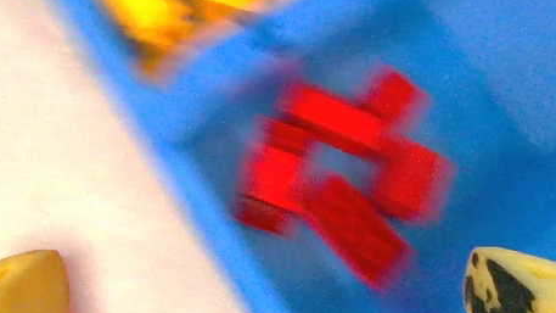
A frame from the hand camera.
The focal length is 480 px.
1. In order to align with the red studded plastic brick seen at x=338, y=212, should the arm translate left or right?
Confirmed: right.
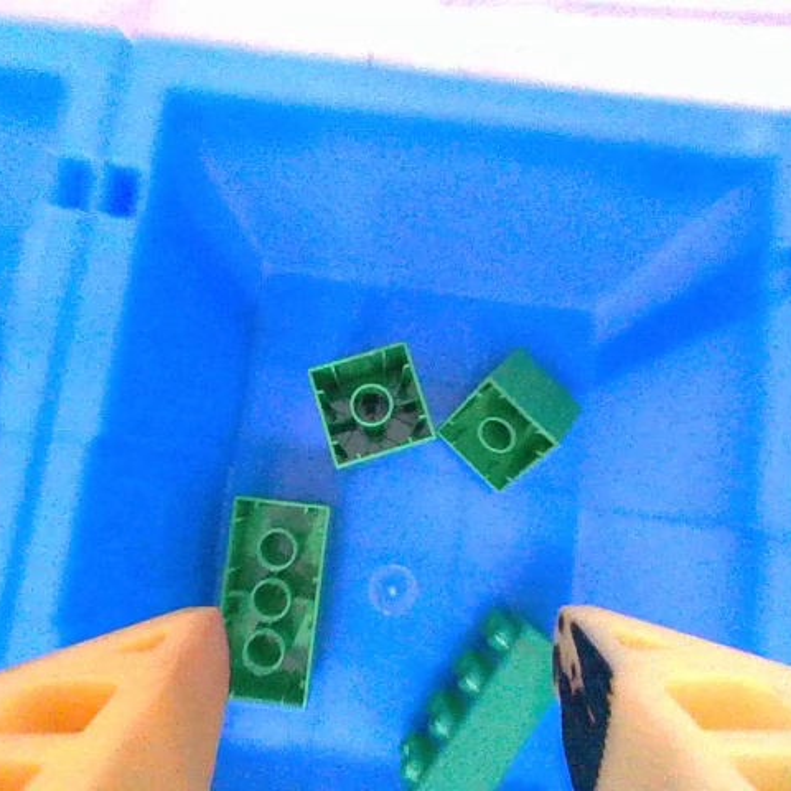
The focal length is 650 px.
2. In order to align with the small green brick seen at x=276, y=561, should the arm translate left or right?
Confirmed: left.
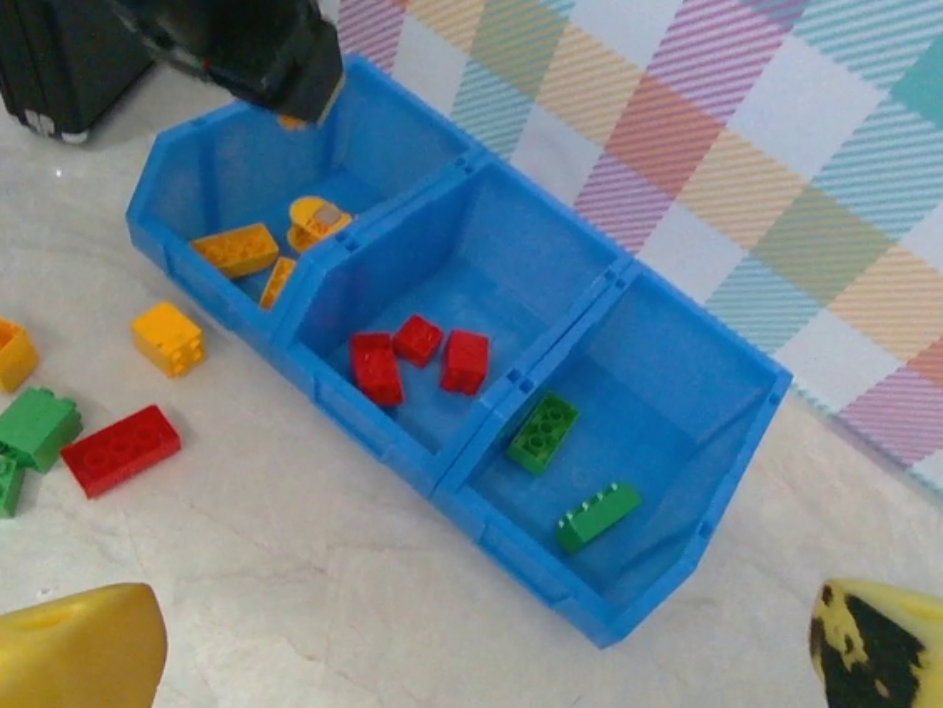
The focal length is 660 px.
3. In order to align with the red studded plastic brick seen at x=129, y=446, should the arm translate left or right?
Confirmed: left.
